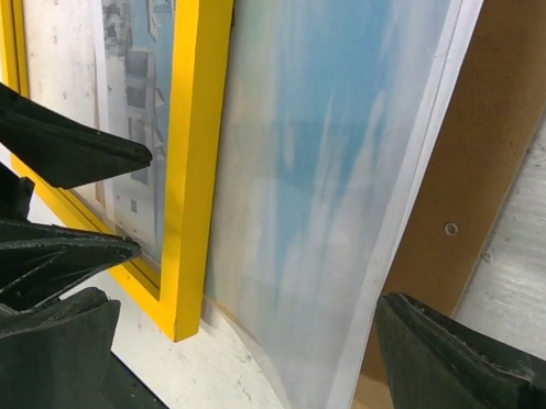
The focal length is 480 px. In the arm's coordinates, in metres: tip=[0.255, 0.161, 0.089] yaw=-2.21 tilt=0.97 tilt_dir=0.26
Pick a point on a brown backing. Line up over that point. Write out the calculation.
Brown backing: at (536, 7)
Going straight down, the gripper lands at: (380, 245)
Offset right in the picture: about 0.042 m
Offset up in the picture: about 0.086 m
Picture right, in the arm's axes = (cos(yaw), sin(yaw)) = (cos(-2.21), sin(-2.21)) = (-0.597, -0.803)
Picture up, in the arm's axes = (-sin(yaw), cos(yaw)) = (0.803, -0.597)
Move = offset right * picture right + offset up * picture up = 0.042 * (-0.597, -0.803) + 0.086 * (0.803, -0.597) = (0.044, -0.085) m
Goal = tip + move = (0.255, 0.161) + (0.044, -0.085) = (0.299, 0.076) m
Distance to move = sqrt(0.044^2 + (-0.085)^2) = 0.096 m
Lined up before the move (within 0.02 m)? 0.096 >= 0.02, so no
